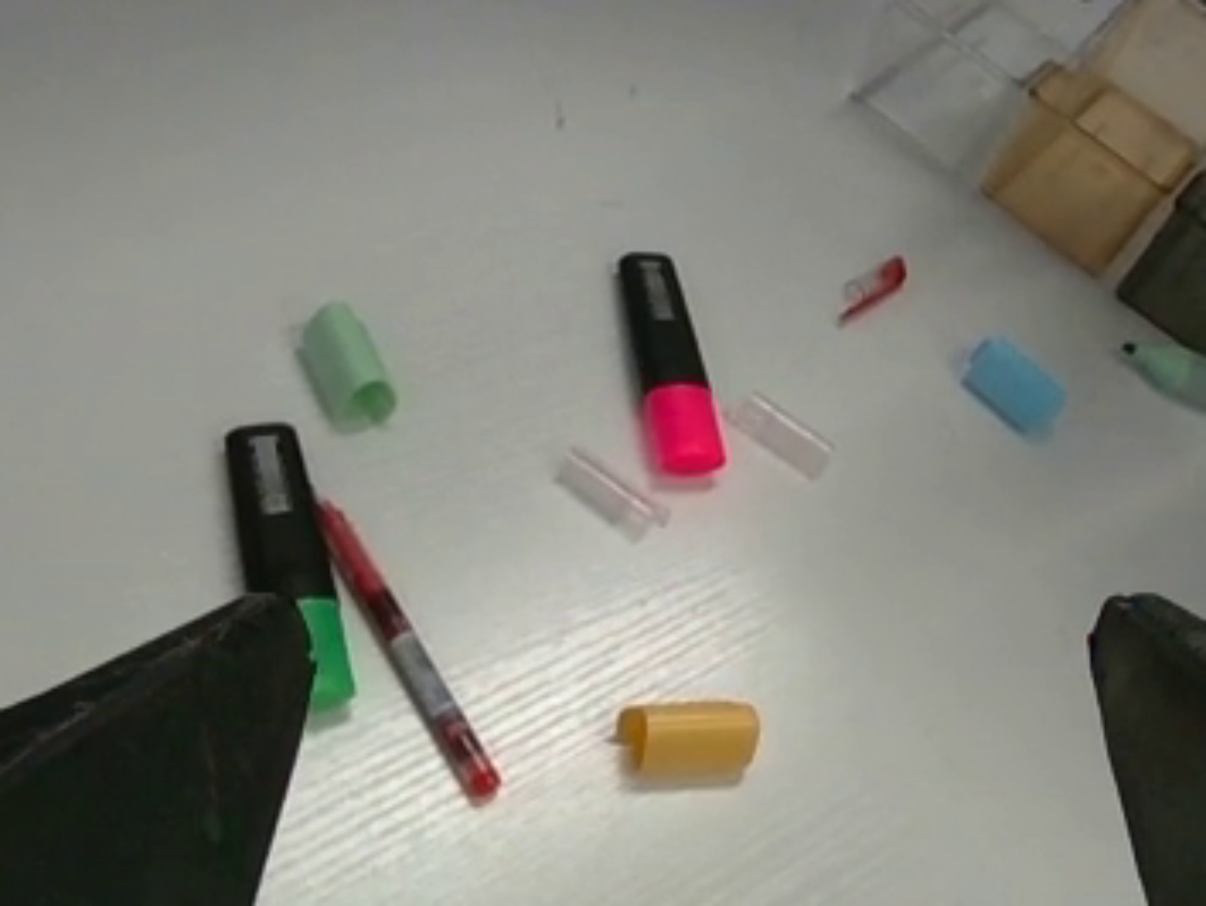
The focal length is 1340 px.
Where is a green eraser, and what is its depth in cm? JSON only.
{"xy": [342, 362], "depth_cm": 46.4}
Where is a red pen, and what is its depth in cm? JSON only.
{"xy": [424, 686], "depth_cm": 42.0}
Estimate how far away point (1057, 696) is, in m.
0.499
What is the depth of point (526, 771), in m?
0.420
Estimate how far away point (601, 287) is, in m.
0.542
